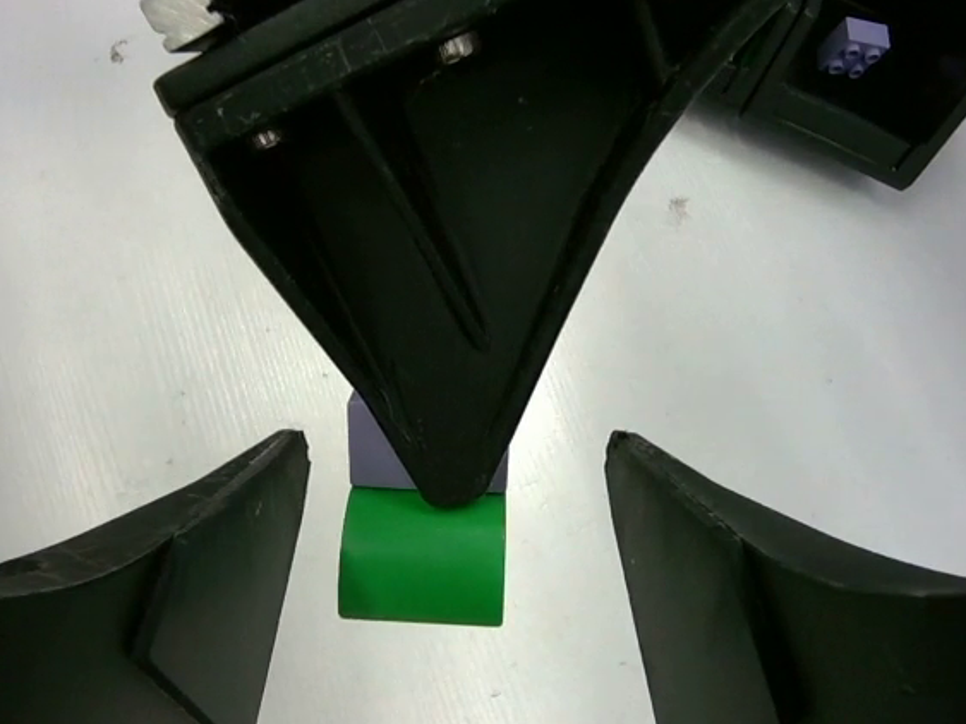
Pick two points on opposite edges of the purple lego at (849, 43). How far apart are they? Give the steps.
Actual span ≈ 3.5 cm
Opposite edges: (835, 29), (870, 64)
Apparent span = sqrt((870 - 835)^2 + (64 - 29)^2) = 49 px
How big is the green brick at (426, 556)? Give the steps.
Actual span ≈ 3.0 cm
Opposite edges: (342, 552), (503, 561)
Apparent span = sqrt((503 - 342)^2 + (561 - 552)^2) = 161 px
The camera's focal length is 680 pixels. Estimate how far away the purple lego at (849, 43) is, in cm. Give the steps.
Distance = focal length * actual span / apparent span = 680 * 3.5 / 49 = 48.6 cm
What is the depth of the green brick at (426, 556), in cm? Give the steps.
Distance = focal length * actual span / apparent span = 680 * 3.0 / 161 = 12.7 cm
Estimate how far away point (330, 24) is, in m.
0.079
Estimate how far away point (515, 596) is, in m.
0.345
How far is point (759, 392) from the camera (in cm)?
40.1
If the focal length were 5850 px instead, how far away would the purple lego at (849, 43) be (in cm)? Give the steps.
Distance = focal length * actual span / apparent span = 5850 * 3.5 / 49 = 417.9 cm
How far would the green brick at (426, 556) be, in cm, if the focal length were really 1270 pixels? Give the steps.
Distance = focal length * actual span / apparent span = 1270 * 3.0 / 161 = 23.7 cm
